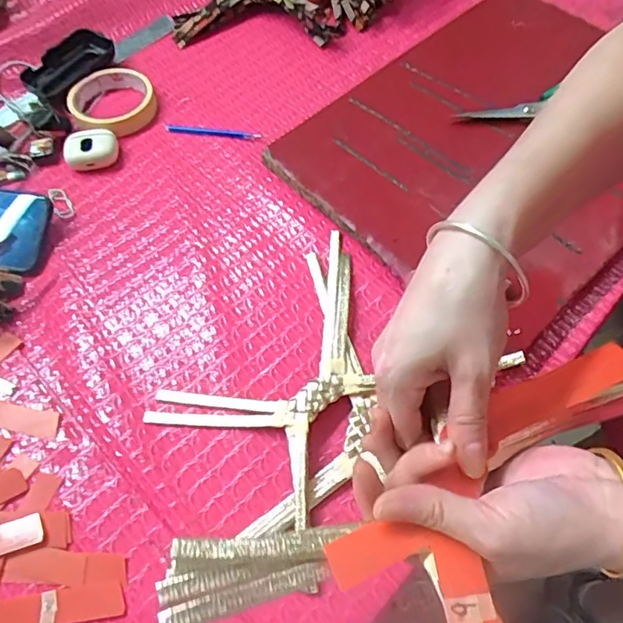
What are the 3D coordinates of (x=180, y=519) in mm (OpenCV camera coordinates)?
(-92, 146, 362)

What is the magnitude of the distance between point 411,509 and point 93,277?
0.37m

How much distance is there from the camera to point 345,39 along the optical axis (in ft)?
2.02

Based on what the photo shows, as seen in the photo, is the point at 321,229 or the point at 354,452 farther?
the point at 321,229

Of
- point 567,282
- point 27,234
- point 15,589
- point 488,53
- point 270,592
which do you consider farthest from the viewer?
point 488,53

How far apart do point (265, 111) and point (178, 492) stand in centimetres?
40.5

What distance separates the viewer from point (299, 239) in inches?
18.87

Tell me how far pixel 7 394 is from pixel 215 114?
350 millimetres

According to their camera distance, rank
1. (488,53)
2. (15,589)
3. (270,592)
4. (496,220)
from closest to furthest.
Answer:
(270,592), (496,220), (15,589), (488,53)

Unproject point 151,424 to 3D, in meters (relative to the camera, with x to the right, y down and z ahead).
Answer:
(-0.124, 0.088, 0.397)

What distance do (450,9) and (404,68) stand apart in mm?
154

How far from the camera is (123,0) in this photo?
0.64m

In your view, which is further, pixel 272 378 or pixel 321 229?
pixel 321 229

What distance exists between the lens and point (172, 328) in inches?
17.48

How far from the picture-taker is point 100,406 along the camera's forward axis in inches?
15.99

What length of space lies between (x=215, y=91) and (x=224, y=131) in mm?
71

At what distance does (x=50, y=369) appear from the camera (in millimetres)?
425

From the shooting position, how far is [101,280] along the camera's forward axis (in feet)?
1.54

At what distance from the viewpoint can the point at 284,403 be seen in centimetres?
38.9

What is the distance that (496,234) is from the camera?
235 millimetres

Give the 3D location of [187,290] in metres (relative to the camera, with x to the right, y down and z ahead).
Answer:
(-0.111, -0.019, 0.461)

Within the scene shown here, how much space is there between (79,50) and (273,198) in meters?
0.32

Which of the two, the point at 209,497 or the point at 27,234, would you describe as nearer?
the point at 209,497
